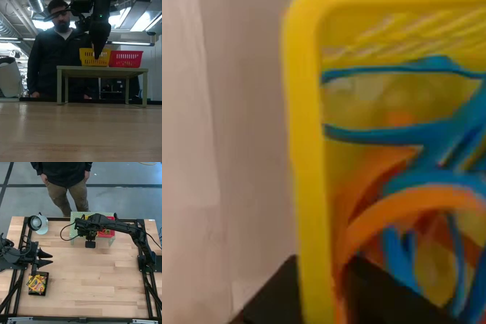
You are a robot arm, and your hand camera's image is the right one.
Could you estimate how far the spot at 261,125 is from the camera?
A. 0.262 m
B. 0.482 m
A.
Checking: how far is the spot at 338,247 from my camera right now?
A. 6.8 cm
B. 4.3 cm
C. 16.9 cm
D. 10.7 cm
D.
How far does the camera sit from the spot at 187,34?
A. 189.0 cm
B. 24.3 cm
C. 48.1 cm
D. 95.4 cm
B.
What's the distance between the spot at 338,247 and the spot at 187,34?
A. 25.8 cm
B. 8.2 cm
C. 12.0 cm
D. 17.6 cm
D.
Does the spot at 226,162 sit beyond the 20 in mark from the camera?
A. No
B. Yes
A.
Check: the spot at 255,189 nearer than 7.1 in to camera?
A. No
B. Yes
A.
